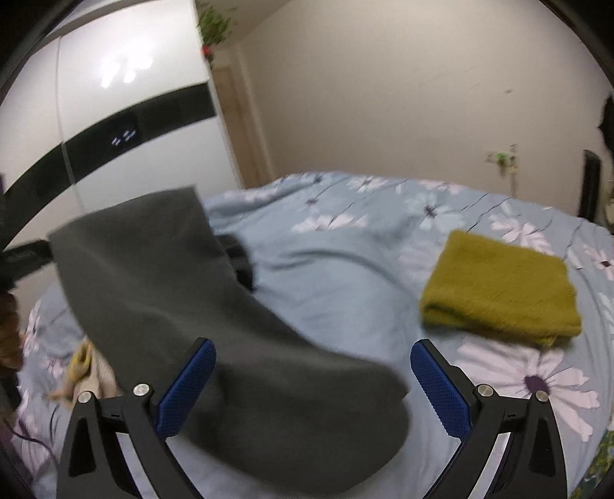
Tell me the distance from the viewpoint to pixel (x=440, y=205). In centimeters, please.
55.9 cm.
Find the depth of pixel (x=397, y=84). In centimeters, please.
125.1 cm.
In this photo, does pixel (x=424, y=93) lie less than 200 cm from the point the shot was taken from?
Yes.
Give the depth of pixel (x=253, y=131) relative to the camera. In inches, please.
103.1 in.
